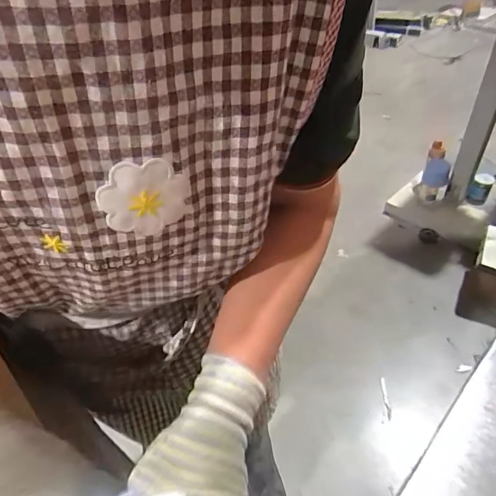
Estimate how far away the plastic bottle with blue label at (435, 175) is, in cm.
149.8
